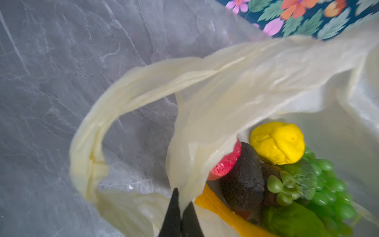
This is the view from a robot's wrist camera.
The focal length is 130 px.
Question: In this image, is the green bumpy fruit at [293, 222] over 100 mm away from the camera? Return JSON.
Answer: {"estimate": true}

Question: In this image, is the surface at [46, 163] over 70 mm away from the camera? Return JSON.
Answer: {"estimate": true}

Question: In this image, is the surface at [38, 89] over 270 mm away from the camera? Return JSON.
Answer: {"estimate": false}

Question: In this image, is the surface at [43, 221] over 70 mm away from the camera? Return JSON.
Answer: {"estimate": true}

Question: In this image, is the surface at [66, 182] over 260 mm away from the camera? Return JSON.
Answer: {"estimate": false}

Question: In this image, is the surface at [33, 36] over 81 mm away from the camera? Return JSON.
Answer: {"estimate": true}

